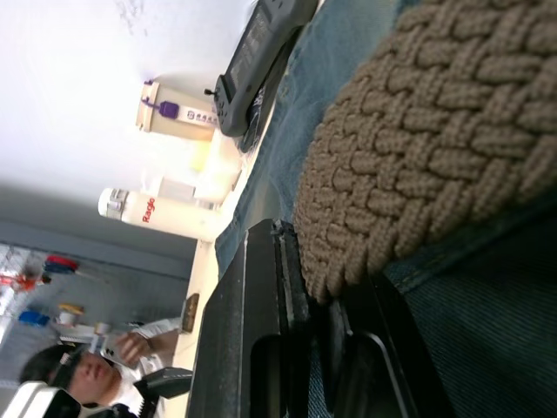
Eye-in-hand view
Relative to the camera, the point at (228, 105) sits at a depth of 50.2 centimetres.
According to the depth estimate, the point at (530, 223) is 8.1 centimetres from the camera.
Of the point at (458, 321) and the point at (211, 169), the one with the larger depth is the point at (211, 169).
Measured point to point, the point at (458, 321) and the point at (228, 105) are 46.7 centimetres apart.
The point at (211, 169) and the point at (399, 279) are 55.4 centimetres apart.
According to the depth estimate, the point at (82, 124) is 80.1 centimetres from the camera.
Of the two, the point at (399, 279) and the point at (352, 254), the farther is the point at (399, 279).
